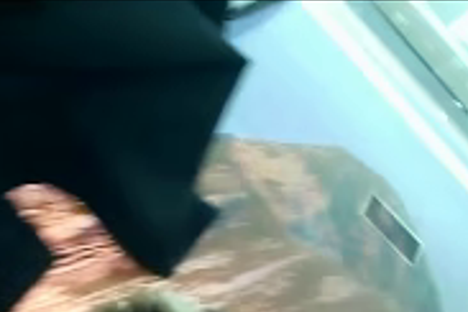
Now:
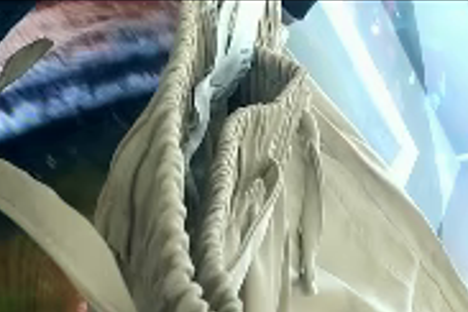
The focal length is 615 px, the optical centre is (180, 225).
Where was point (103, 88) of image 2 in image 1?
out of view
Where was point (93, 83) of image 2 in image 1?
out of view
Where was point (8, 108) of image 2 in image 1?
out of view
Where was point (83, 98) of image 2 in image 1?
out of view
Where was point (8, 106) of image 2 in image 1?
out of view
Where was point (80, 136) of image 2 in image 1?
out of view
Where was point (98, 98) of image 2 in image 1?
out of view
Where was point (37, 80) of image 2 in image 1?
out of view
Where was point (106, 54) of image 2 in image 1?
out of view
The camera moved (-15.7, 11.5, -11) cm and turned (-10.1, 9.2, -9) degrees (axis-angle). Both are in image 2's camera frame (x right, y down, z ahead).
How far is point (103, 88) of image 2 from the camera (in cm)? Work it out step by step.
Match in image 1: out of view, so can't triangulate
Depth by eye ≈ 31.1 cm
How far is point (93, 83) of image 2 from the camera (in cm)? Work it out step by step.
Match in image 1: out of view, so can't triangulate
Depth by eye ≈ 30.9 cm
